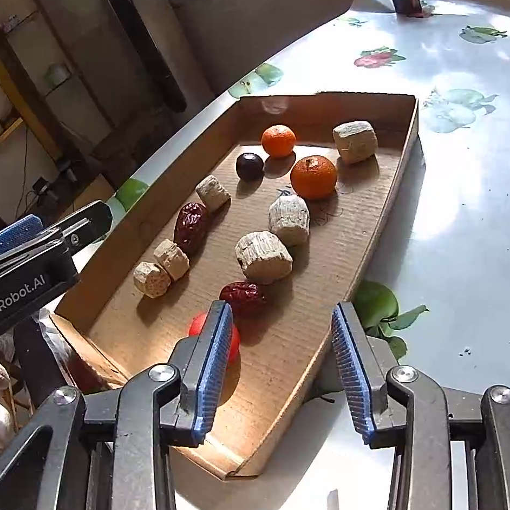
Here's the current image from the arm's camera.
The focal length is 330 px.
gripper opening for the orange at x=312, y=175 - 3.4 cm
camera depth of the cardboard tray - 22.9 cm
